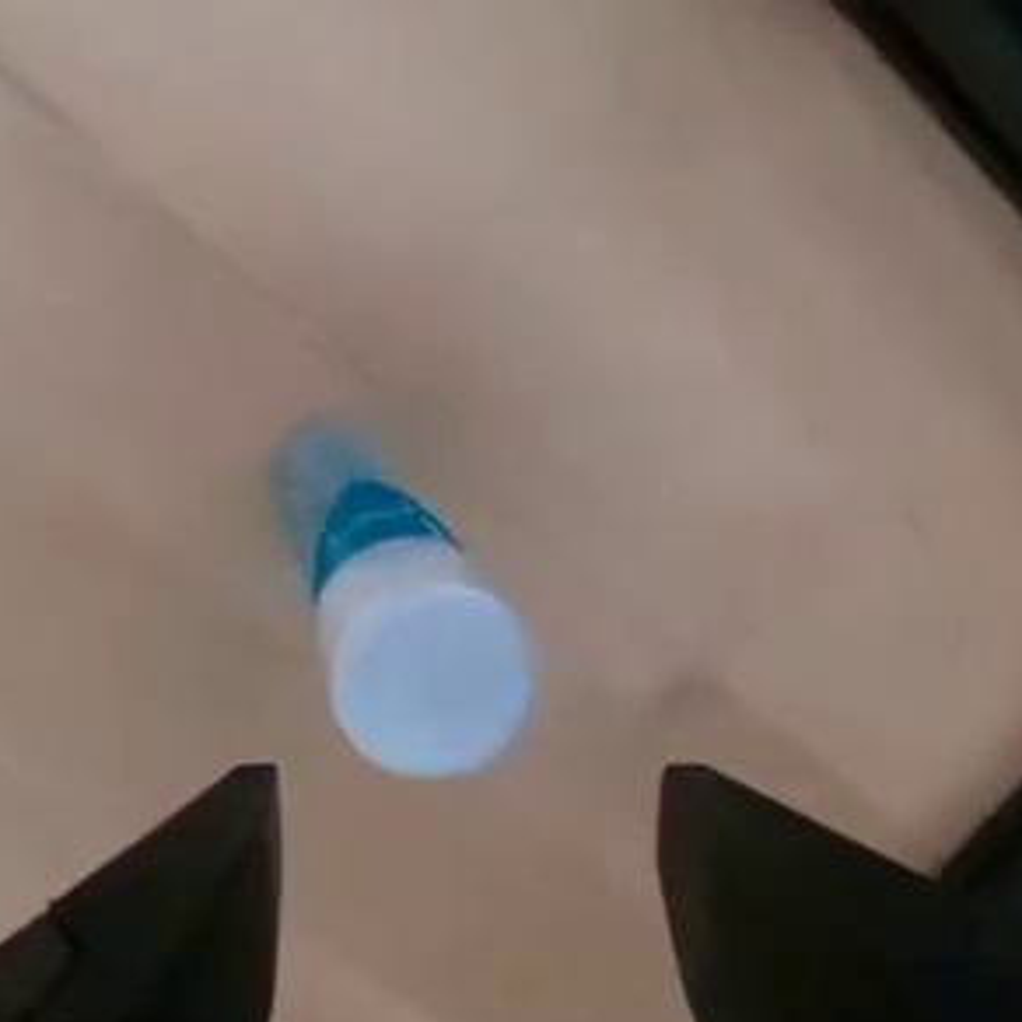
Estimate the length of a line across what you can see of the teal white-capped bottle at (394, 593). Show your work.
Real size ≈ 2.0 cm
Endpoints: (322, 652), (456, 545)
Apparent size = √((456 − 322)² + (652 − 545)²) = 171 px
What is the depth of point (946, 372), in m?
0.210
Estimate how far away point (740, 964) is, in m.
0.088
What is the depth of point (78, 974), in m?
0.065
